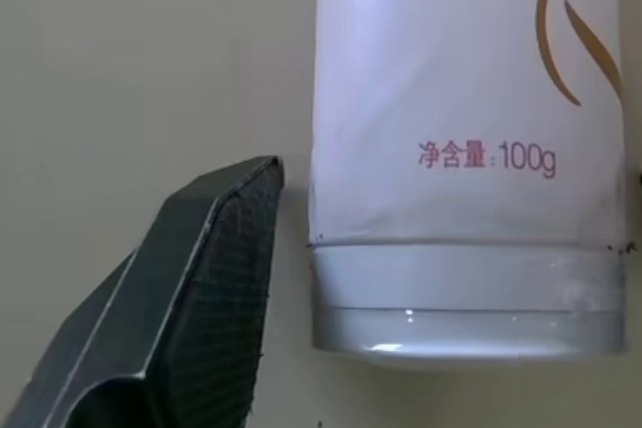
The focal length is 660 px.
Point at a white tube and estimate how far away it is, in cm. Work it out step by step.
Location: (460, 19)
Edge pixels: (316, 40), (619, 40)
Span in the image = 619 − 316 = 303 px
Real span ≈ 4.2 cm
Distance = focal length × real span / span in the image = 660 × 4.2 / 303 = 9.1 cm
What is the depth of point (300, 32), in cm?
11.7
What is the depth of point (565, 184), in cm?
8.1
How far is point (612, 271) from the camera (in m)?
0.082
